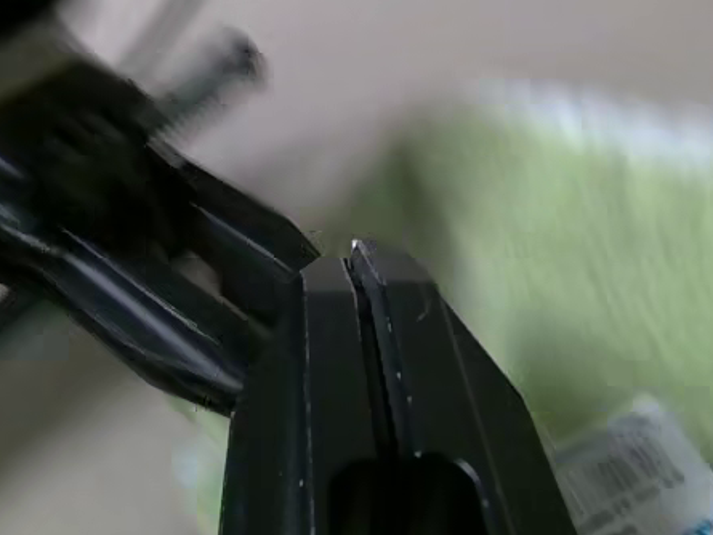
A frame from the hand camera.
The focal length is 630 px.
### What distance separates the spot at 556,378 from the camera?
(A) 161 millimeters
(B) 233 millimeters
A

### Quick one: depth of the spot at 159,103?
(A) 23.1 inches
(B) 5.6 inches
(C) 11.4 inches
B

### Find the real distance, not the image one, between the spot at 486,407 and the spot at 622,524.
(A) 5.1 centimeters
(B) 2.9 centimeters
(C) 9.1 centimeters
C

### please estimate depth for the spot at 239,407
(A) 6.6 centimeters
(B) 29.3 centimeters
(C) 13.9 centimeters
A

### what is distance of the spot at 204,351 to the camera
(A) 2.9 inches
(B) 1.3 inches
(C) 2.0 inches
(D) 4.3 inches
D

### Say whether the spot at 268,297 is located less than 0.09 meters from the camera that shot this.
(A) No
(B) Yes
A

